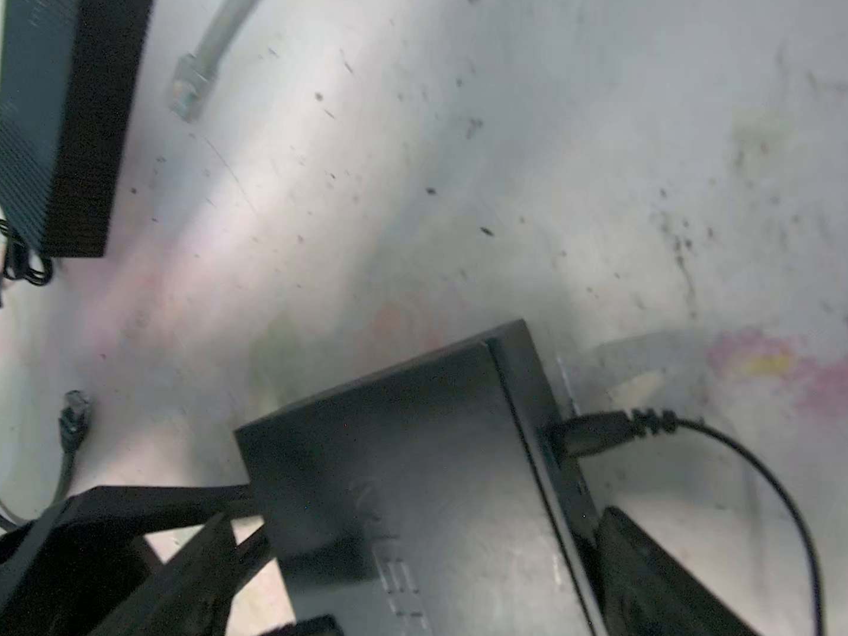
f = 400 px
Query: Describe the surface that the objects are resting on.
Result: They are on a pale surface marked with dark specks and faint pink, green and yellow stains.
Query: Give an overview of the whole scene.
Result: A black box with a black cable plugged into its side is at the bottom of the view, with dark gripper fingers around it. On the left are a light grey cable end and a darker one with clear plastic plugs, and part of a dark, ridged device is in the upper left corner. Everything lies on a pale, stained surface.
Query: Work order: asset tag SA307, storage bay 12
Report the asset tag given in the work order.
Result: The asset tag is SA307.
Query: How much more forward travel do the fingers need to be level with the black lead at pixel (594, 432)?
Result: 1.3 centimeters
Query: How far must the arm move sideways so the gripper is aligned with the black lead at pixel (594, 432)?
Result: right: 4.7 centimeters
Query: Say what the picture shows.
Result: A black box with a cable plugged into its side sits between dark gripper fingers, with network cable ends and another dark, ridged device nearby.
